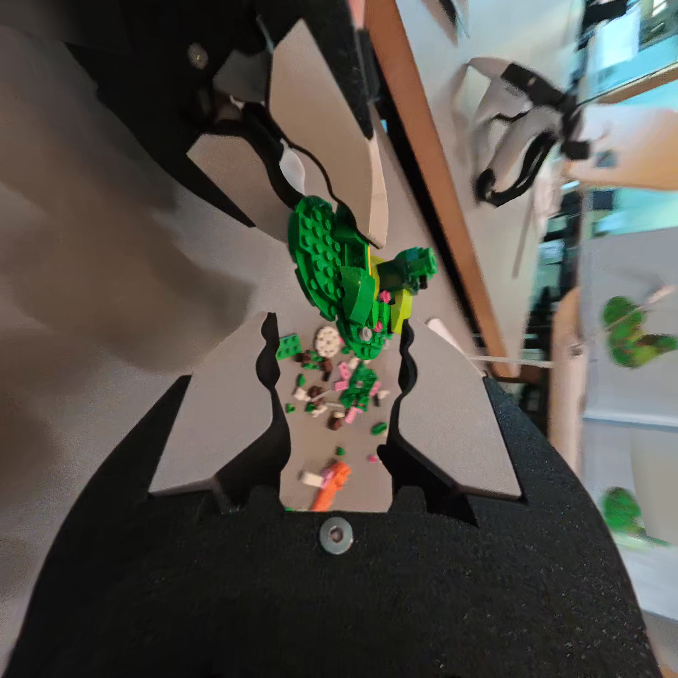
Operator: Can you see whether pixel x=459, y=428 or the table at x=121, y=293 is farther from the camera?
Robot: The table at x=121, y=293.
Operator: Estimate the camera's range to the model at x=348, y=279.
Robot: 13.4 centimeters.
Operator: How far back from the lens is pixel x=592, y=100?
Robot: 377.0 centimeters.
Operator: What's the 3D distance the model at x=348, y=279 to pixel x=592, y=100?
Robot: 585.6 centimeters.
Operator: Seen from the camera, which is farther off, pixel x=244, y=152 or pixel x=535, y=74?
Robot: Pixel x=535, y=74.
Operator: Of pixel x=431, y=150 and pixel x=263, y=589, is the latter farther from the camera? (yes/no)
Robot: No.
